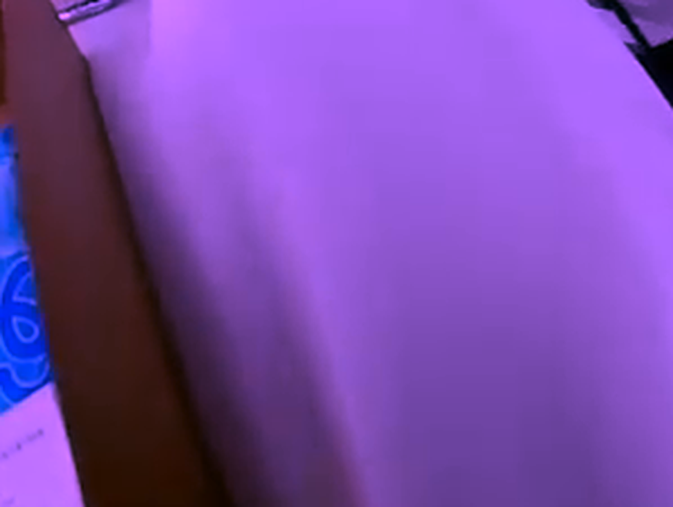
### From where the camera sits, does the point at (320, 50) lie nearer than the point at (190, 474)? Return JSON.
{"answer": false}

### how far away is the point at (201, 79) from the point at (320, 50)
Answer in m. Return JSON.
{"answer_m": 0.053}

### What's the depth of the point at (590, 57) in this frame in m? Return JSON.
{"answer_m": 0.199}

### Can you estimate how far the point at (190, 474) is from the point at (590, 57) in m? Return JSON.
{"answer_m": 0.246}

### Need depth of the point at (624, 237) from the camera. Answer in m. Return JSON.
{"answer_m": 0.154}

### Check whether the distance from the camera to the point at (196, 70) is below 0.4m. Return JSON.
{"answer": true}

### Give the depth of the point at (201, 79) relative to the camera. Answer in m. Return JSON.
{"answer_m": 0.192}

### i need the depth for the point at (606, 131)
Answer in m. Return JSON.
{"answer_m": 0.177}

